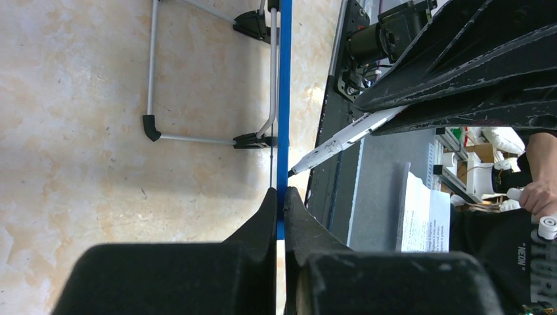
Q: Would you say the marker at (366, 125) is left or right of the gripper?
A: right
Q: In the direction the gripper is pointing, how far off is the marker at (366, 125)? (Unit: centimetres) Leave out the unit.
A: 2.8
